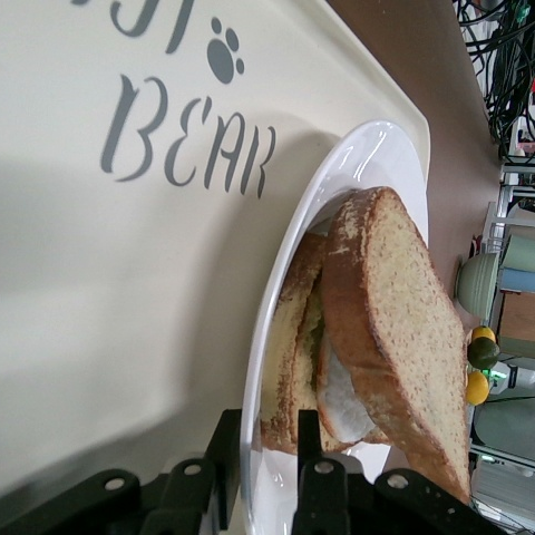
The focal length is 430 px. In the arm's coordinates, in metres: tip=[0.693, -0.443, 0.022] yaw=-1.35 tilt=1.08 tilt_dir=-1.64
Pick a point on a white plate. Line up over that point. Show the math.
White plate: at (376, 155)
Where the gripper would land: (221, 417)
Gap right in the picture ≈ 0.116 m
Gap up in the picture ≈ 0.094 m
Picture right, in the arm's axes = (cos(yaw), sin(yaw)) = (cos(-1.35), sin(-1.35)) = (0.219, -0.976)
Picture up, in the arm's axes = (-sin(yaw), cos(yaw)) = (0.976, 0.219)
Move = gap right × picture right + gap up × picture up = 0.116 × (0.219, -0.976) + 0.094 × (0.976, 0.219) = (0.117, -0.093) m
Goal = tip + move = (0.693, -0.443) + (0.117, -0.093) = (0.810, -0.536) m
Length of the move = √(0.117² + (-0.093)²) = 0.149 m
Already lined up (within 0.02 m)? 0.149 ≥ 0.02, so no
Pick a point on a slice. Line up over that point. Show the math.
Slice: at (394, 326)
Where the gripper would land: (221, 417)
Gap right in the picture ≈ 0.051 m
Gap up in the picture ≈ 0.031 m
Picture right, in the arm's axes = (cos(yaw), sin(yaw)) = (cos(-1.35), sin(-1.35)) = (0.219, -0.976)
Picture up, in the arm's axes = (-sin(yaw), cos(yaw)) = (0.976, 0.219)
Move = gap right × picture right + gap up × picture up = 0.051 × (0.219, -0.976) + 0.031 × (0.976, 0.219) = (0.041, -0.043) m
Goal = tip + move = (0.693, -0.443) + (0.041, -0.043) = (0.734, -0.486) m
Length of the move = √(0.041² + (-0.043)²) = 0.059 m
Already lined up (within 0.02 m)? 0.059 ≥ 0.02, so no
